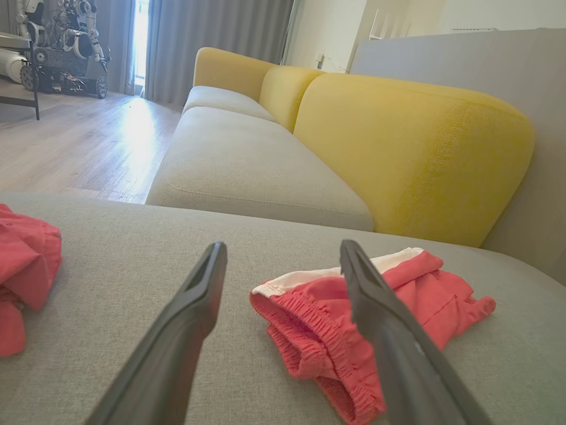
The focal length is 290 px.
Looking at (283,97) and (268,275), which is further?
(283,97)

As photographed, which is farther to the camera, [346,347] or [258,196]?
[258,196]

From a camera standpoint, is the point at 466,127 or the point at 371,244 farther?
the point at 466,127

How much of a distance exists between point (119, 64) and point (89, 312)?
144.94 inches

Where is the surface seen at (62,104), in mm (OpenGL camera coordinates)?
(-1738, 855, -2238)

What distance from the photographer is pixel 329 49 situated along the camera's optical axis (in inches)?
83.23

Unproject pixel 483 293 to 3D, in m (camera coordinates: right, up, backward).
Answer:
(0.298, -0.121, -0.417)

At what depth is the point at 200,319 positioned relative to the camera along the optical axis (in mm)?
73

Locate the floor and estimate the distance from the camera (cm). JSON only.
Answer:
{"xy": [39, 147], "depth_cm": 141.5}

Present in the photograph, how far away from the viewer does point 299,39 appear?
2802 millimetres

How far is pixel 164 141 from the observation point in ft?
6.622

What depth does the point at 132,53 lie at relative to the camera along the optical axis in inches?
122.33

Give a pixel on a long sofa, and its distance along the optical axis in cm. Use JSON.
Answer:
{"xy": [411, 153], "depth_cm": 72.5}

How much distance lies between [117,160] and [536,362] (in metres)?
1.730

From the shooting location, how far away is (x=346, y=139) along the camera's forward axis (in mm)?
1054

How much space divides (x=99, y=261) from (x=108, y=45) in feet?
11.947

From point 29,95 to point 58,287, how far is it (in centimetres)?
290.4

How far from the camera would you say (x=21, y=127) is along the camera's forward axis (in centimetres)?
158.8

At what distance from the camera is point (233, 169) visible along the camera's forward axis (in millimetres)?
708
